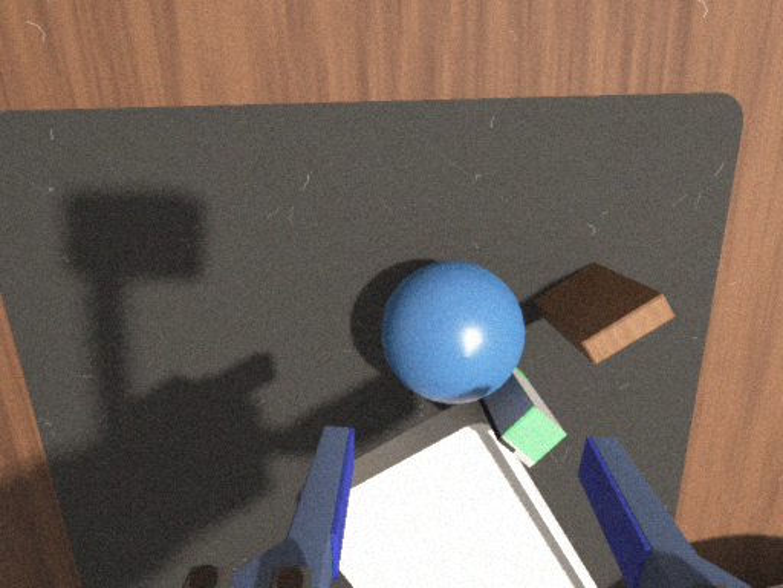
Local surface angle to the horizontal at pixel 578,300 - 90°
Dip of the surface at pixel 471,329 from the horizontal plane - 23°
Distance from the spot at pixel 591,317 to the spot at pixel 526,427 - 4.8 cm
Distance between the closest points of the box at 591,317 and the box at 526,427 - 2.6 cm
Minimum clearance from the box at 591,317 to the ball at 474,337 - 1.4 cm
